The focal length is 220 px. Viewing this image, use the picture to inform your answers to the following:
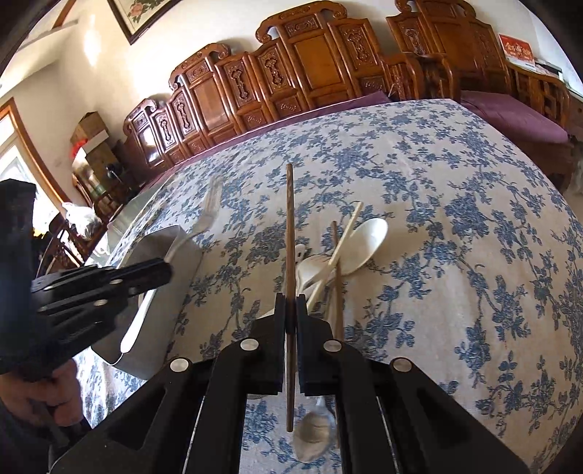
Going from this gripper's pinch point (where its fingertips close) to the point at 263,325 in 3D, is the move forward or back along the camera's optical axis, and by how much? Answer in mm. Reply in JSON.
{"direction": "back", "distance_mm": 36}

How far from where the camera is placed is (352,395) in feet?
0.178

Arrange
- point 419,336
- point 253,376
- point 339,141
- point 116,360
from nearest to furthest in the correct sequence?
point 253,376
point 419,336
point 116,360
point 339,141

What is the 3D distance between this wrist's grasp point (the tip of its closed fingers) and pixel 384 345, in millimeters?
79

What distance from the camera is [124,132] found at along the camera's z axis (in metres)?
1.406

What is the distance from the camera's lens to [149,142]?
143.5cm

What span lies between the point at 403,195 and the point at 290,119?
39.62 inches

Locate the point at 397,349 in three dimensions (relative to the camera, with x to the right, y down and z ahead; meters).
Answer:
(0.078, 0.075, 0.137)

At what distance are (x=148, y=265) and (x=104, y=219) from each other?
1892mm

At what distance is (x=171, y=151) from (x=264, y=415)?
179.0 centimetres

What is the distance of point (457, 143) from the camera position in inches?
10.31

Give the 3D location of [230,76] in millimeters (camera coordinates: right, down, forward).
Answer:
(-360, -1017, 1031)

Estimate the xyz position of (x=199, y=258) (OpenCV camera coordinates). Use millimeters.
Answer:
(-127, 18, 298)

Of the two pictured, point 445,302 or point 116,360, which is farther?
point 116,360

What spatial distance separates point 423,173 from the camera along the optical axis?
0.811 feet

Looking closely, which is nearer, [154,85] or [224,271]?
[224,271]

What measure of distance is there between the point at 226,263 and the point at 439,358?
0.821 feet

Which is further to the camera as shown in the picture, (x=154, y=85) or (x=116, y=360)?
(x=154, y=85)

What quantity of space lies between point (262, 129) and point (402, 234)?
1.122m

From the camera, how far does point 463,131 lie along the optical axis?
279mm

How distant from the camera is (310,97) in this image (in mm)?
1021

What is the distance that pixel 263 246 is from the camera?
0.872 feet

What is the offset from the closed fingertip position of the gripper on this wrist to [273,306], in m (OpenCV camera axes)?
(-0.017, 0.021, 0.077)

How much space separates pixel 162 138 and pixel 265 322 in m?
1.838

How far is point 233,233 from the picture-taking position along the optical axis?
0.314 meters

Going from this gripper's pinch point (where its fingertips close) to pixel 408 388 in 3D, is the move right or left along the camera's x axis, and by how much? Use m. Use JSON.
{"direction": "right", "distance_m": 0.037}

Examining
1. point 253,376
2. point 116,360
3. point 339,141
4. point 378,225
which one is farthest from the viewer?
point 339,141
